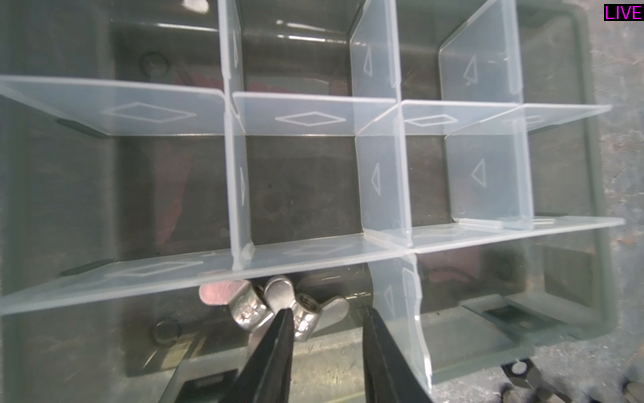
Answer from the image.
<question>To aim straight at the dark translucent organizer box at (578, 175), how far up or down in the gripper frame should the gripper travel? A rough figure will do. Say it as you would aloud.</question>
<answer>three centimetres up</answer>
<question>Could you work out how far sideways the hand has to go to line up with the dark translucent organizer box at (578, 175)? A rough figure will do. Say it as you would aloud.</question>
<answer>seventeen centimetres right</answer>
